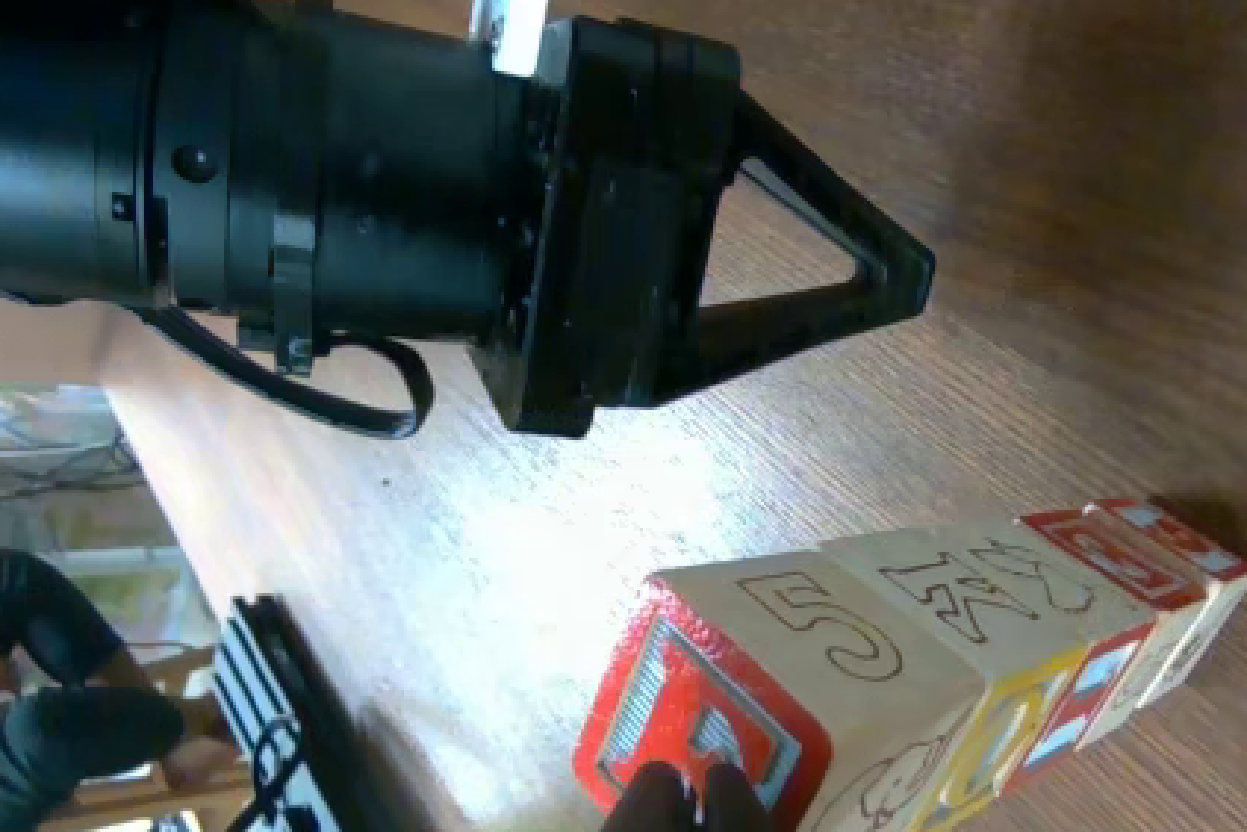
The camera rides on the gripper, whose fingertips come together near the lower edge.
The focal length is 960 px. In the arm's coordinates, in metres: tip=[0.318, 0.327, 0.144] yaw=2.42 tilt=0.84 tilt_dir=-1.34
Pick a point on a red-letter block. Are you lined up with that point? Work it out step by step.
Red-letter block: pixel (773, 680)
Spot straight below the gripper: (1164, 631)
Gap right in the image ≈ 0.004 m
Gap up in the image ≈ 0.012 m, after correcting for the viewing angle (in raw pixels, the point is below the landing spot)
Image right, in the arm's axes = (cos(yaw), sin(yaw)) = (cos(2.42), sin(2.42)) = (-0.751, 0.661)
Image up, in the arm's axes = (-sin(yaw), cos(yaw)) = (-0.661, -0.751)
Move = gap right × image right + gap up × image up = 0.004 × (-0.751, 0.661) + 0.012 × (-0.661, -0.751) = (-0.011, -0.006) m
Goal = tip + move = (0.318, 0.327) + (-0.011, -0.006) = (0.307, 0.321) m
Distance to move = √((-0.011)² + (-0.006)²) = 0.013 m
Lined up (within 0.02 m)? 0.013 < 0.02, so yes
